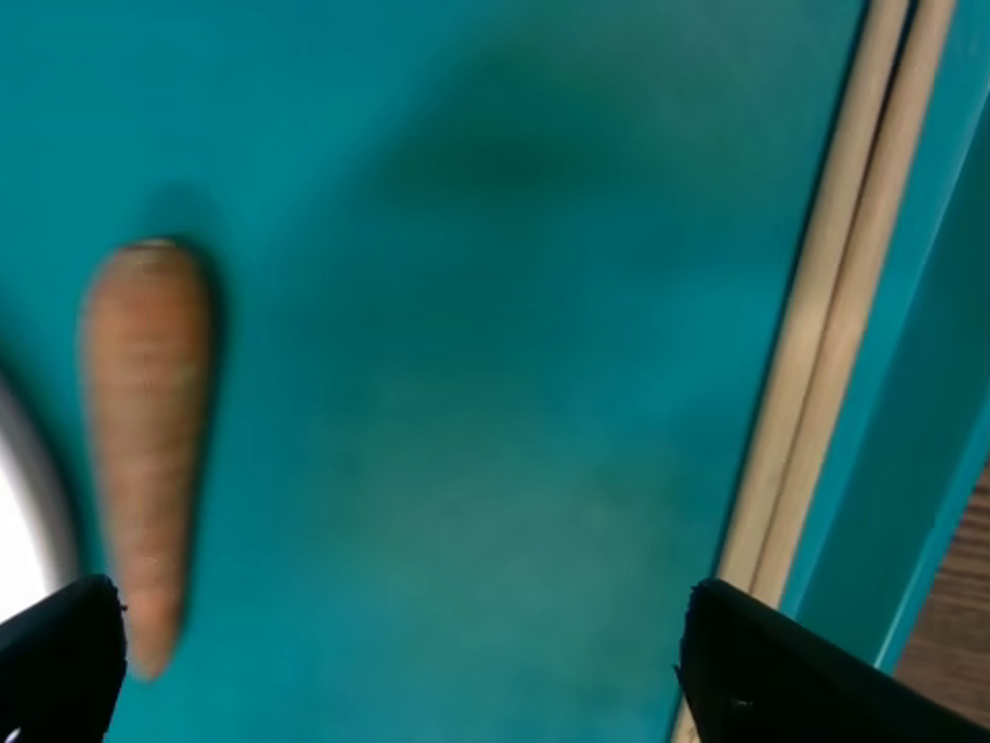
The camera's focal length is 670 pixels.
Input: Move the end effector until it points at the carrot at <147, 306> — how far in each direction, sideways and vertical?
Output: 6 cm left / 2 cm up
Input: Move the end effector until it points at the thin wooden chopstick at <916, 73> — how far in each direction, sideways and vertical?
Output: 9 cm right / 7 cm up
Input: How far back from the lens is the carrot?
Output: 15 cm
